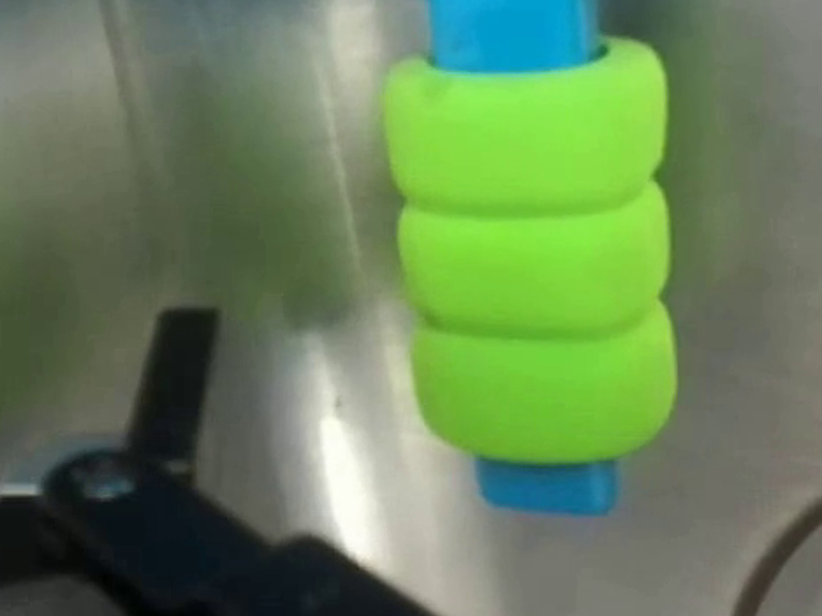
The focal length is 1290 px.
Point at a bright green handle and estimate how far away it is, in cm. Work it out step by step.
Location: (523, 152)
Edges: (522, 74), (561, 463)
Apparent size = sqrt((561 - 522)^2 + (463 - 74)^2) = 391 px
Real size: about 5.1 cm
Depth = focal length * real size / apparent size = 1290 * 5.1 / 391 = 16.8 cm
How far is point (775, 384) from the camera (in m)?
0.211
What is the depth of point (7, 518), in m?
0.118
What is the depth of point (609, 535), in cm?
23.2
